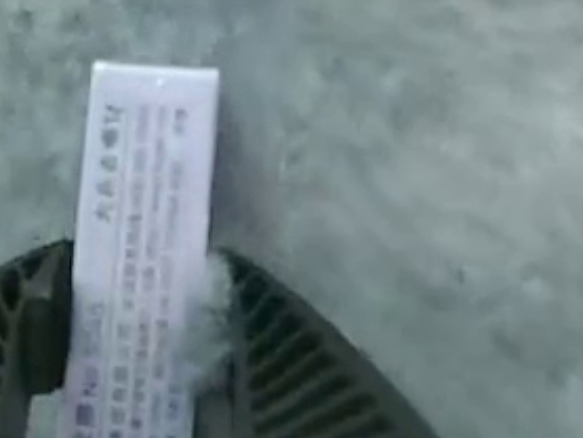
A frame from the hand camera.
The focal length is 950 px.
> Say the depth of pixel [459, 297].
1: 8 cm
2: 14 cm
2
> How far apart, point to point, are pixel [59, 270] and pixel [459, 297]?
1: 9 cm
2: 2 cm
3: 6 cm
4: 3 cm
3
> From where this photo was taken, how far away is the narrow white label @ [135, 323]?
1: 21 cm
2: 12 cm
2
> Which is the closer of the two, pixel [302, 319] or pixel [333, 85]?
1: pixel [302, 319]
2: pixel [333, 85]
1
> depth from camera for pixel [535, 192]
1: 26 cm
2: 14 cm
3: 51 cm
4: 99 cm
2
